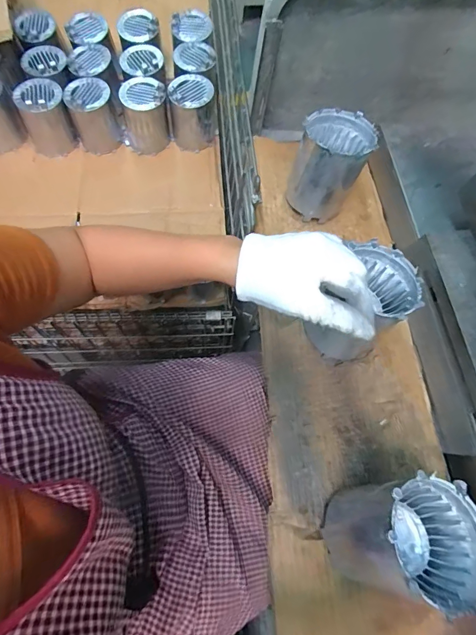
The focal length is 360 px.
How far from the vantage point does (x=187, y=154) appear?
729mm

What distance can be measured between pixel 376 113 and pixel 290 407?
51.1cm

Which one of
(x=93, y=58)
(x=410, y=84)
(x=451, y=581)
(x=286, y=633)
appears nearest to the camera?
(x=451, y=581)

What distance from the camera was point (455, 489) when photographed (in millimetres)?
343

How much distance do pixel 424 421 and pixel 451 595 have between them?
184mm

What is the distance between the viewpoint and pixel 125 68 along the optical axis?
66.8cm

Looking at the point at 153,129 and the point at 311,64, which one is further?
the point at 153,129

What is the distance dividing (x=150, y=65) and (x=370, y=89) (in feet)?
1.372

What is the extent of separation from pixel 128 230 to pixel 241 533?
0.465 metres

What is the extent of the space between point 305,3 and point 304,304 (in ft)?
1.260

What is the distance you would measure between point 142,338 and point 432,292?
75.2 centimetres

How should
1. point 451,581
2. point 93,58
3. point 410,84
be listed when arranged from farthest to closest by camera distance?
point 93,58
point 410,84
point 451,581

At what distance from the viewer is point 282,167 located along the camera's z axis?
0.558 m

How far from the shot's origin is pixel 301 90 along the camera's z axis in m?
0.530

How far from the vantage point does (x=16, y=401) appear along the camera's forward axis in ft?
0.837

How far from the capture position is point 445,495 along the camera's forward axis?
0.354 metres

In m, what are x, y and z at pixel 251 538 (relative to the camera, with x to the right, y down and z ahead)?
(0.017, 0.324, 0.565)

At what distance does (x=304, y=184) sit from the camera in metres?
0.496

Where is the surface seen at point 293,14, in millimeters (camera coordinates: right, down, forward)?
(69, -379, 422)

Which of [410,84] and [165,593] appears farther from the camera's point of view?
[410,84]

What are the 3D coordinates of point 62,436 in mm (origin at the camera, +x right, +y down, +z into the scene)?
(-139, 92, 283)

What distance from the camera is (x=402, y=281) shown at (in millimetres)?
415
